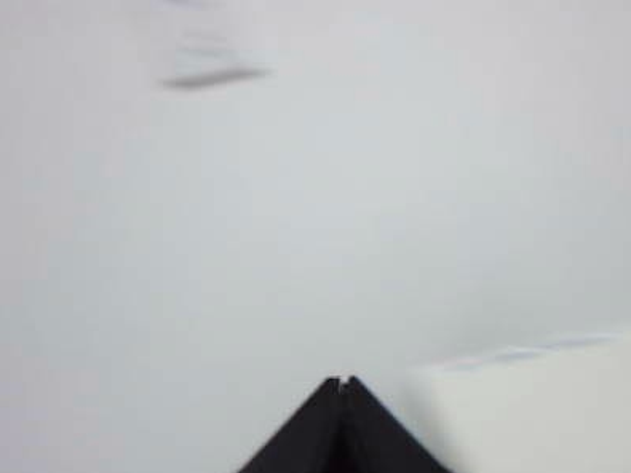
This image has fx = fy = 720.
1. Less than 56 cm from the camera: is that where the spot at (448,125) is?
No.
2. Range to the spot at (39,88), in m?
0.657 m.
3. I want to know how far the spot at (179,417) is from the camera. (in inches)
27.4 in.
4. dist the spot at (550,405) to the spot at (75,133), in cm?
46.4 cm.
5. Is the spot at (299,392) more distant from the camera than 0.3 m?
Yes.
